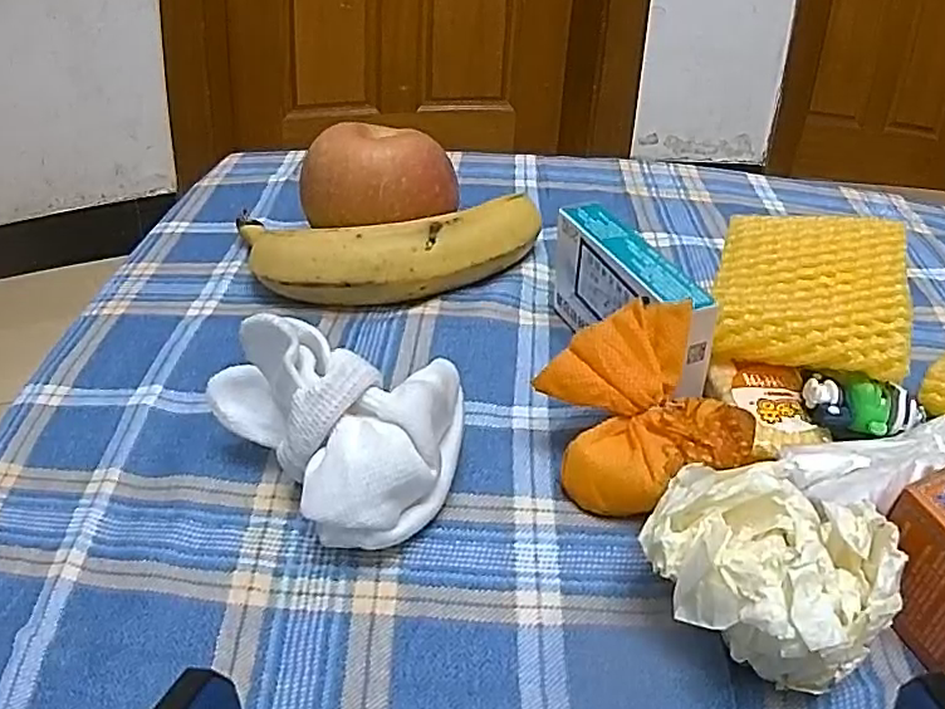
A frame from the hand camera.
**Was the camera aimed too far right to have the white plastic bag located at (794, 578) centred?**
no

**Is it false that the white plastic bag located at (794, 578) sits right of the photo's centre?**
no

